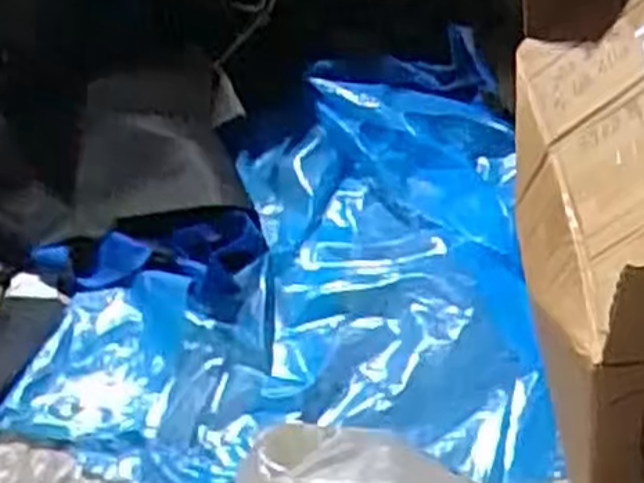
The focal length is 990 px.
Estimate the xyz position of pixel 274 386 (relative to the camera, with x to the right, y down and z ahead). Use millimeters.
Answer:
(-36, 120, 848)

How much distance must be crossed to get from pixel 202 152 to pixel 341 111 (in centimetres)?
15.0

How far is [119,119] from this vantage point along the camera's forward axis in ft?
3.571

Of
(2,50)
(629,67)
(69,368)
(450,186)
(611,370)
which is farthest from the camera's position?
(2,50)

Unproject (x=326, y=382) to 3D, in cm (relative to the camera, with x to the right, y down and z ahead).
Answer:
(0.6, 11.7, 84.2)

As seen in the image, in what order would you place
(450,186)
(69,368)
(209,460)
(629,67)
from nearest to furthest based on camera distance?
(629,67) → (209,460) → (69,368) → (450,186)

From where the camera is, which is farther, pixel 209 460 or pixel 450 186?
pixel 450 186

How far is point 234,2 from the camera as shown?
1.197 metres

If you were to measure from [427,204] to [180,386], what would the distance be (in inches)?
11.63

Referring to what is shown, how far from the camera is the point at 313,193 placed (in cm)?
105.1

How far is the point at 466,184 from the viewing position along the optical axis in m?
0.993

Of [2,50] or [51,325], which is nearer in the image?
[51,325]

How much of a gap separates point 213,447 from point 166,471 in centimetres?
3.8

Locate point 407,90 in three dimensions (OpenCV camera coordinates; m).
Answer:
(0.096, -0.169, 1.101)

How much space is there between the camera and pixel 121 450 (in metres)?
0.832

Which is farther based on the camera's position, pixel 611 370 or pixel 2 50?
pixel 2 50

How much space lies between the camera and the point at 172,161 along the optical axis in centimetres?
106.0

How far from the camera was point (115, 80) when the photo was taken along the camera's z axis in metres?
1.108

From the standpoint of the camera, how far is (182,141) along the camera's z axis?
1.063m

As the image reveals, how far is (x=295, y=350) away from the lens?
2.889 feet

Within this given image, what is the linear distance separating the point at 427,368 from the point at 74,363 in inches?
11.92

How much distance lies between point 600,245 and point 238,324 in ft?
1.205
